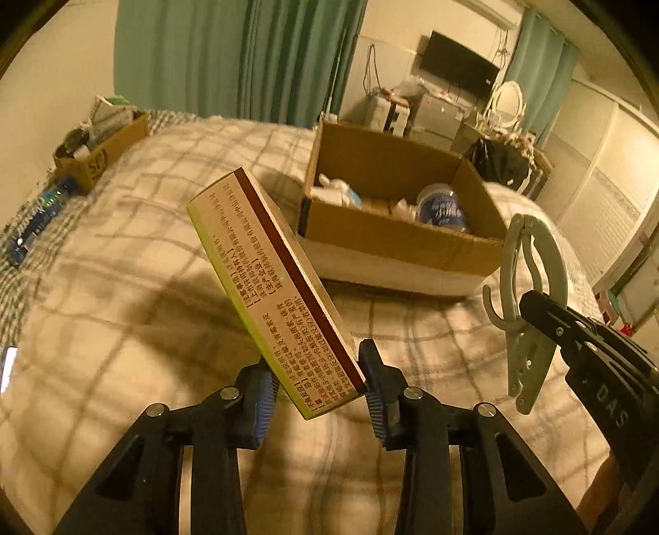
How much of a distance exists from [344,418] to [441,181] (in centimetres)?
35.1

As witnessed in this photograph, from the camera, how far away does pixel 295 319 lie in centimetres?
9.0

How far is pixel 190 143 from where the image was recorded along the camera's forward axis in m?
0.288

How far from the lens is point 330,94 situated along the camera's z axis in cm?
179.4

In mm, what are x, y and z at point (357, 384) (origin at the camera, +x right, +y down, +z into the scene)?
(14, 39, 90)

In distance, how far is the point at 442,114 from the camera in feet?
4.892

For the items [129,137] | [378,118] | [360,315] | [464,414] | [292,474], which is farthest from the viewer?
[378,118]

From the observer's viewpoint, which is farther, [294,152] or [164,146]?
[294,152]

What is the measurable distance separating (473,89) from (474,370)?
101.35 inches

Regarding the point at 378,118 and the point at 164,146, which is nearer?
the point at 164,146

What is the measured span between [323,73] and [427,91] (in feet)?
2.940

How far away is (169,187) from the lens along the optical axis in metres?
0.232

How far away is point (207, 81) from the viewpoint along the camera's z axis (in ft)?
3.654

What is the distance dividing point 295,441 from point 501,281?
16.9 centimetres

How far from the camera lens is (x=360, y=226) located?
19.3 cm

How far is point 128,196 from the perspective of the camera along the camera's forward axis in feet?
0.689

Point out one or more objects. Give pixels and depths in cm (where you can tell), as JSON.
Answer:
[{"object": "long flat medicine box", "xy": [264, 268], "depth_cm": 9.0}, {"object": "blue bottle", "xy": [37, 214]}]

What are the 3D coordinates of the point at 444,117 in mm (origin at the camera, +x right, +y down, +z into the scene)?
(981, -1291, 1512)
